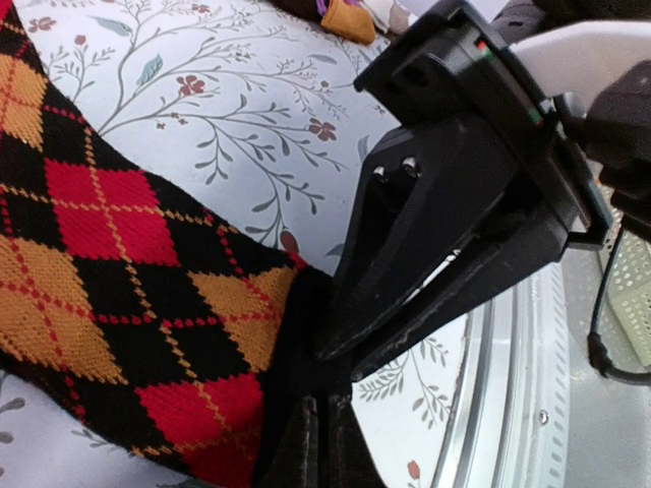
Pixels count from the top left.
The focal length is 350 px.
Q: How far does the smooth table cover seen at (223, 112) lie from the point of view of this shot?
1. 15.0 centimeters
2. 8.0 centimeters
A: 1.
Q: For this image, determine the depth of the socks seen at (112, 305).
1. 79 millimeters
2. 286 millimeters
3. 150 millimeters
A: 1.
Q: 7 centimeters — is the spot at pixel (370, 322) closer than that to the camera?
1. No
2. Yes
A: 1.
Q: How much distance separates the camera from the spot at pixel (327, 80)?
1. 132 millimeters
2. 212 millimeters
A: 2.
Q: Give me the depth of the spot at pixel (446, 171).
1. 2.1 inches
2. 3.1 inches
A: 2.
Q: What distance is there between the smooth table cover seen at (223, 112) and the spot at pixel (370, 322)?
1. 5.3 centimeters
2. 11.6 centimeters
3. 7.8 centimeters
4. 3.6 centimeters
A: 2.
